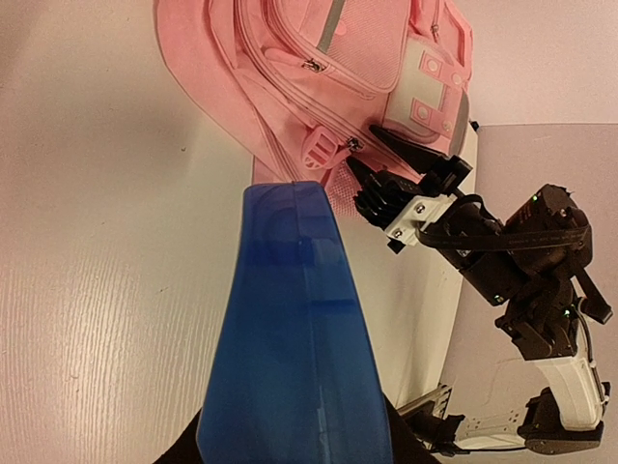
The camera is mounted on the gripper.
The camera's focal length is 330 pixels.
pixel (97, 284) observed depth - 21.4 cm
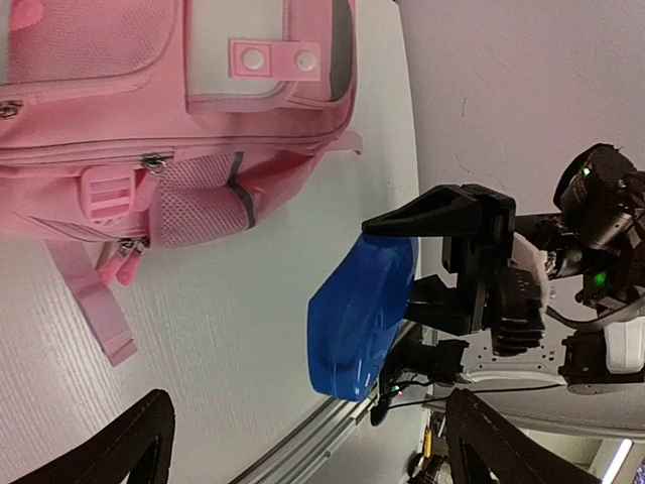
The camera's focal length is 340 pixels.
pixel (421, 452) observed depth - 91.4 cm
